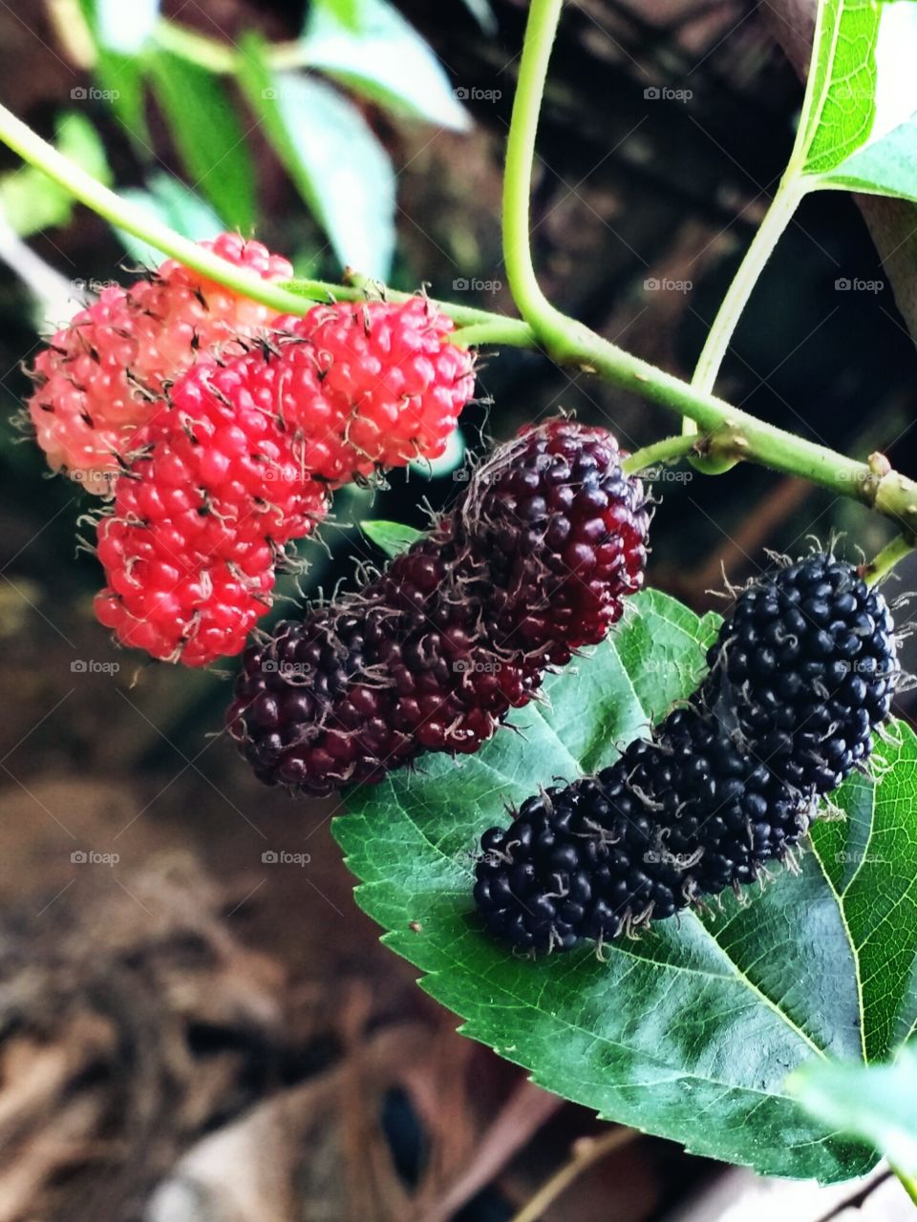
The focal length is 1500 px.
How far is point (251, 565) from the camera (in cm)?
10.2
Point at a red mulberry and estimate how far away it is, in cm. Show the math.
Pixel: (135, 356)
Endpoints: (39, 444), (260, 243)
Span in the image = √((260 − 39)² + (444 − 243)²) = 299 px
True span ≈ 2.0 cm
Distance = focal length × true span ÷ span in the image = 1500 × 2.0 ÷ 299 = 10.0 cm
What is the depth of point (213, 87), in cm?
12.0
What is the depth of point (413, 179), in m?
0.122
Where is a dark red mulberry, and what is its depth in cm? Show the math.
Pixel: (453, 619)
Endpoints: (258, 772), (632, 479)
Span in the image = √((632 − 258)² + (772 − 479)²) = 475 px
True span ≈ 3.2 cm
Distance = focal length × true span ÷ span in the image = 1500 × 3.2 ÷ 475 = 10.1 cm
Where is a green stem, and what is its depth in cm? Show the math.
Pixel: (741, 301)
Endpoints: (694, 465), (787, 176)
Span in the image = √((787 − 694)² + (465 − 176)²) = 304 px
True span ≈ 2.1 cm
Distance = focal length × true span ÷ span in the image = 1500 × 2.1 ÷ 304 = 10.4 cm
